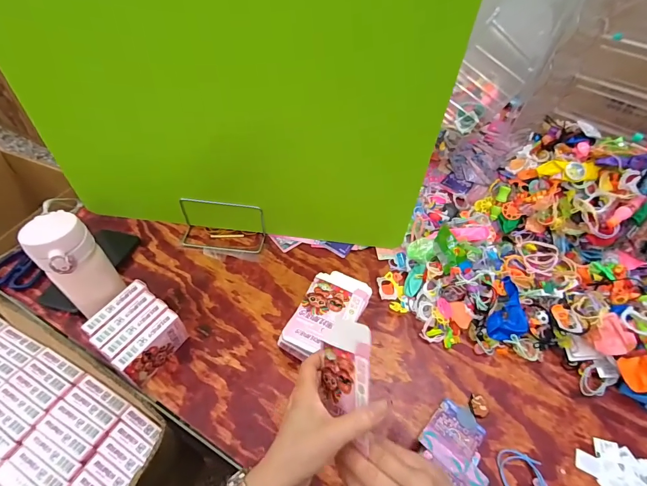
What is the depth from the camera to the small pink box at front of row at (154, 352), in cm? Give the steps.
Edge pixels: (180, 319), (125, 375)
Real span across the line of sight ≈ 11.0 cm
Span in the image = √((180 − 125)² + (375 − 319)²) = 78 px
Focal length ≈ 350 px
Depth = focal length × real span / span in the image = 350 × 11.0 / 78 = 49.4 cm
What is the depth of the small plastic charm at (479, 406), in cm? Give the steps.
Edge pixels: (474, 393), (482, 418)
Real span across the line of sight ≈ 3.7 cm
Span in the image = √((482 − 474)² + (418 − 393)²) = 26 px
Depth = focal length × real span / span in the image = 350 × 3.7 / 26 = 49.8 cm
